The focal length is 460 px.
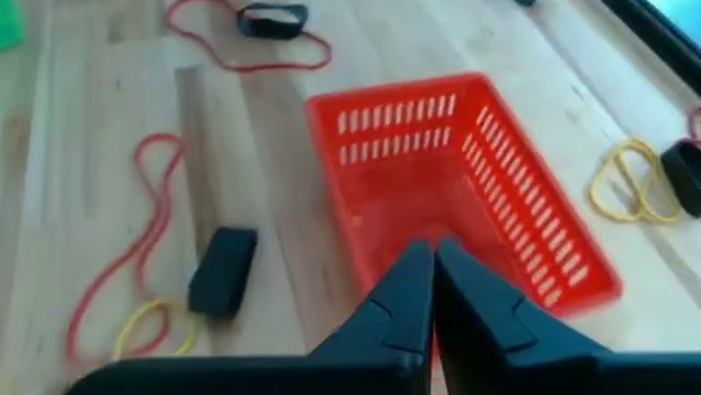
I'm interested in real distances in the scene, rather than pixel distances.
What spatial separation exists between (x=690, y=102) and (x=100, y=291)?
0.442 m

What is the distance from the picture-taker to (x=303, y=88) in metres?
0.341

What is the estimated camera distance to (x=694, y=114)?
34.1 cm

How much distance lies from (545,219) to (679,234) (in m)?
0.120

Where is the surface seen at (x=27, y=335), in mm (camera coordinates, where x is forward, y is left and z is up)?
(235, 153, -65)

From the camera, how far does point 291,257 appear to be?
0.859ft

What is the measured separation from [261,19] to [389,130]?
0.525ft

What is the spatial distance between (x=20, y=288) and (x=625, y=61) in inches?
18.14

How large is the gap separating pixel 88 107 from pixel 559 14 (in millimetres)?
402

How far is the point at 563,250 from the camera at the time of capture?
225mm

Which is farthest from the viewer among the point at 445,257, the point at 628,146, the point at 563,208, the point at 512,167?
the point at 628,146

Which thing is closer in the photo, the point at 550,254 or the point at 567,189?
the point at 550,254

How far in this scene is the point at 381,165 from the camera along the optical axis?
0.297 m

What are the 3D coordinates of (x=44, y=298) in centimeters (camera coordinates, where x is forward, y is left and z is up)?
(24.5, 15.2, -5.0)

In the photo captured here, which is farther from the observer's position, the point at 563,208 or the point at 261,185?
the point at 261,185

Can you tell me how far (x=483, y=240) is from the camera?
269mm

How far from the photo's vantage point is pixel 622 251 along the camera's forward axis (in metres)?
0.270

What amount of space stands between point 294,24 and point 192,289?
0.230m

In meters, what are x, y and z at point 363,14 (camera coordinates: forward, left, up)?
(0.398, -0.012, 0.161)

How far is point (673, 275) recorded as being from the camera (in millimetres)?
261

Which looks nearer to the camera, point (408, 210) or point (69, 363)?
point (69, 363)

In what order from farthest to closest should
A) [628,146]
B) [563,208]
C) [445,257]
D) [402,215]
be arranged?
[628,146] > [402,215] > [563,208] > [445,257]

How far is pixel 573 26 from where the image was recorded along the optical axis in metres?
0.405
